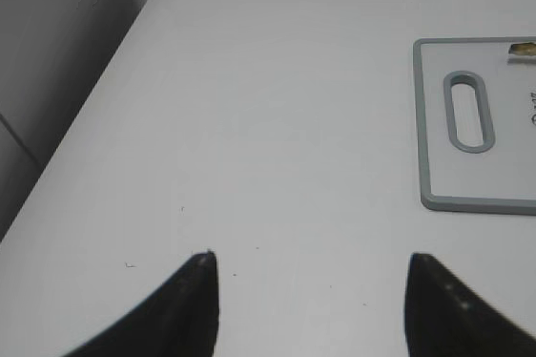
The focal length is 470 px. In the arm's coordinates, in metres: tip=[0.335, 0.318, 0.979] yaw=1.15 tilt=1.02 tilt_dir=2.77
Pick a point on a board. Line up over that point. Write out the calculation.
Board: at (427, 121)
Spot straight below the gripper: below the picture
Gap right in the picture ~ 0.101 m
Gap up in the picture ~ 0.264 m
Picture right, in the arm's axes = (cos(yaw), sin(yaw)) = (cos(1.15), sin(1.15)) = (0.408, 0.913)
Picture up, in the arm's axes = (-sin(yaw), cos(yaw)) = (-0.913, 0.408)
Move = gap right * picture right + gap up * picture up = 0.101 * (0.408, 0.913) + 0.264 * (-0.913, 0.408) = (-0.200, 0.200) m
Target = tip + move = (0.335, 0.318) + (-0.200, 0.200) = (0.135, 0.518) m
Distance to move = sqrt((-0.200)**2 + 0.200**2) = 0.283 m
Lined up before moving (within 0.02 m)? 0.283 >= 0.02, so no
